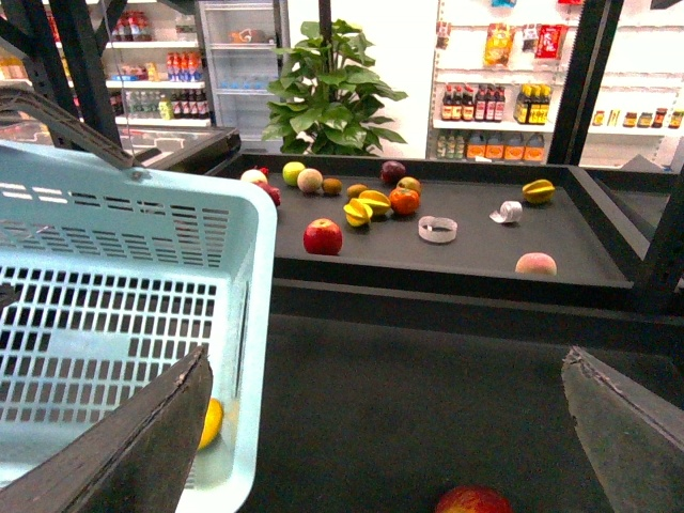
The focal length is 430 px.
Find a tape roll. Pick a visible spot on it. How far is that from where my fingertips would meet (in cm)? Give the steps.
Where the fingertips would meet: at (375, 357), depth ≈ 10.0 cm
Tape roll: at (436, 227), depth ≈ 113.1 cm
Forward = object depth − fingertip depth = 113.1 − 10.0 = 103.1 cm
Right of the fingertips ≈ 24.2 cm
Down from the fingertips ≈ -11.4 cm
Total distance = √(forward² + right² + down²) = √(103.1² + 24.2² + (-11.4)²) = 106.5 cm
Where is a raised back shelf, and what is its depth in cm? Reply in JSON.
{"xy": [449, 250], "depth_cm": 104.7}
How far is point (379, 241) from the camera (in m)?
1.096
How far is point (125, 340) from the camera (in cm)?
50.2
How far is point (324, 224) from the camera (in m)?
1.014
